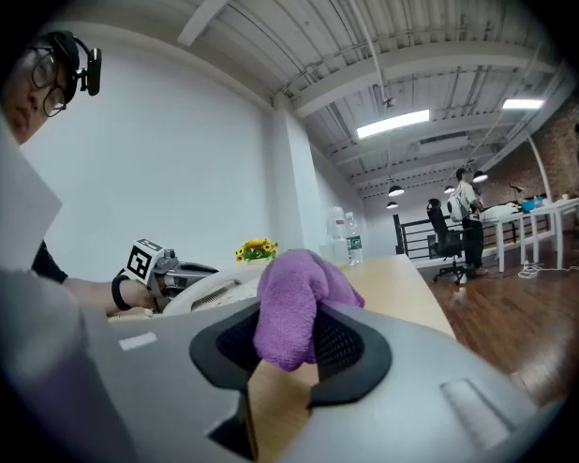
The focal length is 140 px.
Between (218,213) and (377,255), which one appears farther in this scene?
(377,255)

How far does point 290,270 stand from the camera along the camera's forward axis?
88mm

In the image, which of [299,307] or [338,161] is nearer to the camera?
[299,307]

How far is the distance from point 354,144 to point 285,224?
3.054 meters

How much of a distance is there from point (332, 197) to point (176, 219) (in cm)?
282.7

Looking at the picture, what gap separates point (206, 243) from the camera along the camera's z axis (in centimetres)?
87.6

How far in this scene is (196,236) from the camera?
829 millimetres

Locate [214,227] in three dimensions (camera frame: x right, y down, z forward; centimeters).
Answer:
(-53.2, -2.9, 93.4)

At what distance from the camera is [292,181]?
137.7 centimetres

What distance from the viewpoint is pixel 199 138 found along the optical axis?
2.937 ft

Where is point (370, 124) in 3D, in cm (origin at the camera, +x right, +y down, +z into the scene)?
(120.0, -161.2, 162.6)

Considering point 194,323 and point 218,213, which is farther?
point 218,213

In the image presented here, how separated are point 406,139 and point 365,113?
3.902 feet

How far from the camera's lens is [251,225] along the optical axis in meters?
1.188

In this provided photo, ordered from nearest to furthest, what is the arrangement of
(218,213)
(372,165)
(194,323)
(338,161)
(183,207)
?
(194,323) < (183,207) < (218,213) < (338,161) < (372,165)

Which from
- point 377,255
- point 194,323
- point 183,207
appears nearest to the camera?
point 194,323

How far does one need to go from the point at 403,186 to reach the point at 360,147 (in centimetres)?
261.3

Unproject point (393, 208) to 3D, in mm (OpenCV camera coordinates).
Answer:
(3699, -815, 4278)

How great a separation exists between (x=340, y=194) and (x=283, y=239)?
2672 mm

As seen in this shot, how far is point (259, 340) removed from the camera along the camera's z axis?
0.227 ft

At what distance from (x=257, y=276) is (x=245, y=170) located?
1.199 m

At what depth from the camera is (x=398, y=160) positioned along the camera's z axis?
3.436 meters

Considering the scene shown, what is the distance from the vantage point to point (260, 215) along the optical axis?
4.216 feet
